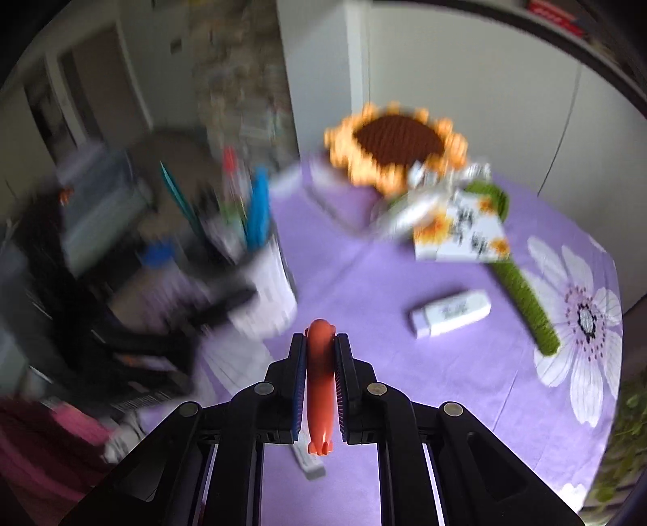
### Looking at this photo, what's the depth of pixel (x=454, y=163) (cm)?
About 25.3 cm

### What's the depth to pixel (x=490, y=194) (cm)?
About 25.4 cm

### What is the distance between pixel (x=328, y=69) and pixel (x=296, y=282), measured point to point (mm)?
About 614 mm

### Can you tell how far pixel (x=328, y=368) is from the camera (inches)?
About 4.6 in

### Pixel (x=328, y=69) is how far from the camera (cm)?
About 49.3 cm

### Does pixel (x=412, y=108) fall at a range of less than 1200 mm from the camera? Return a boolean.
True

